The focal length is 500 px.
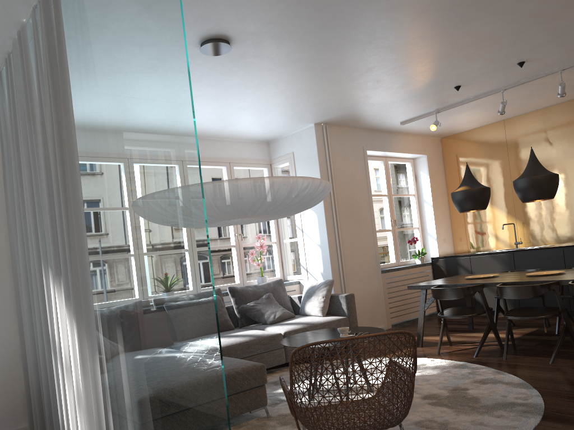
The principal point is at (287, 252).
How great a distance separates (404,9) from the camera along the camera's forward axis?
3505mm

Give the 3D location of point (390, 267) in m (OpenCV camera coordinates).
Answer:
(1.54, 0.23, 7.38)

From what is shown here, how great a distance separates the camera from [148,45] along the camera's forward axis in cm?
206

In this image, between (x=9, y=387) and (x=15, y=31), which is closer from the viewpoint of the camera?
(x=15, y=31)

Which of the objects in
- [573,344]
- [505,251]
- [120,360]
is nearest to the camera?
[120,360]

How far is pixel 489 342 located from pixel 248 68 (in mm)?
3682

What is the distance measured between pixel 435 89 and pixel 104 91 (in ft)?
13.3

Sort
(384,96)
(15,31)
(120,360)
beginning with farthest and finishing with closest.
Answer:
1. (384,96)
2. (15,31)
3. (120,360)

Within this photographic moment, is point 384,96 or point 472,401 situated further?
point 384,96

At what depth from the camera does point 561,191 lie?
22.2 feet

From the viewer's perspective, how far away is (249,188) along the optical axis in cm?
302

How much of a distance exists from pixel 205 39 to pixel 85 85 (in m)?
1.27

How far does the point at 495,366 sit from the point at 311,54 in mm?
3075

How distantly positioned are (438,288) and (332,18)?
2877mm

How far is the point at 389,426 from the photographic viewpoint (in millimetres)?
2533

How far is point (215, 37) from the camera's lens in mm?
3595

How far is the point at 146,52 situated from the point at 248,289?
3974 millimetres

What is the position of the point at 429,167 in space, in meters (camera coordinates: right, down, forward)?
(2.23, -1.33, 7.79)

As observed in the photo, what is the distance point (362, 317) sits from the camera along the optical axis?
6537 millimetres

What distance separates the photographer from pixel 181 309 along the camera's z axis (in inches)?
79.4

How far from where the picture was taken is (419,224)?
7.92 metres

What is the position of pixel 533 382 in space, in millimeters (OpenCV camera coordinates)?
(1843, 973, 3708)

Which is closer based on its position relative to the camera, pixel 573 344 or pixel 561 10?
pixel 561 10
